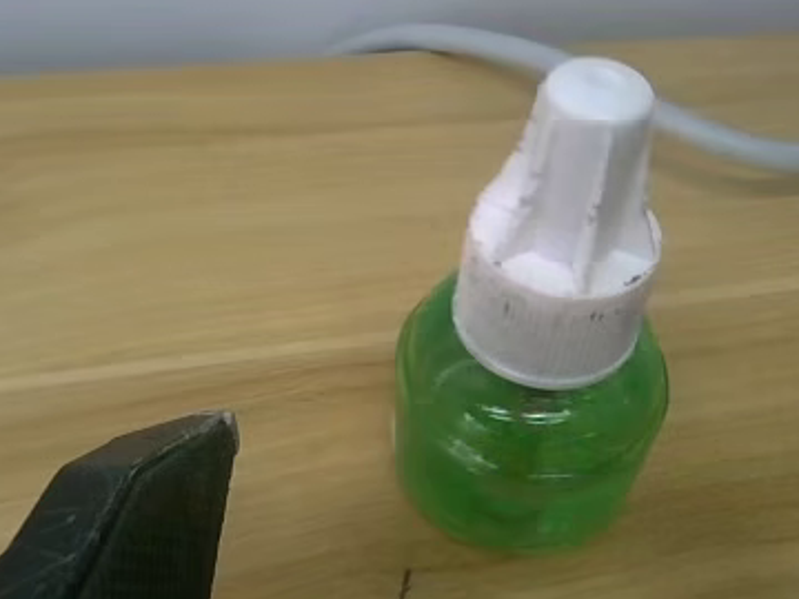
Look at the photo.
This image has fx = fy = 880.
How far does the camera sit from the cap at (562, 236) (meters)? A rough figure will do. 0.10 meters
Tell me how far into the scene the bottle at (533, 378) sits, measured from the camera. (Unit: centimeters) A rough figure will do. 11 centimeters
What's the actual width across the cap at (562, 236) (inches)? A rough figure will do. 1 inch
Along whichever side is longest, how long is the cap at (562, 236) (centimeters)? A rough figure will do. 4 centimeters
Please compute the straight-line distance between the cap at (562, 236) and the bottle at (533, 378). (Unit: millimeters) 21 millimeters
